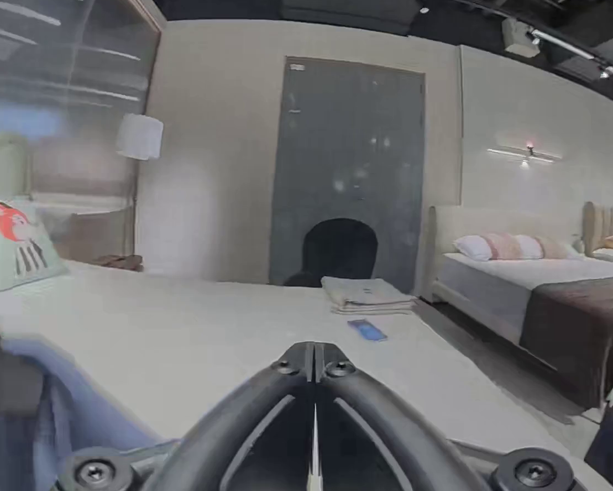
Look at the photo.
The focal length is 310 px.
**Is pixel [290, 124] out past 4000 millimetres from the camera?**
No.

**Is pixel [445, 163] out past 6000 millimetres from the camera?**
No.

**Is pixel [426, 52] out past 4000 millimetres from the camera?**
No.

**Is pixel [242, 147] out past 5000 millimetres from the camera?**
No.

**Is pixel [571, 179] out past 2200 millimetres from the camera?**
Yes.

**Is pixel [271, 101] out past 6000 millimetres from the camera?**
No.

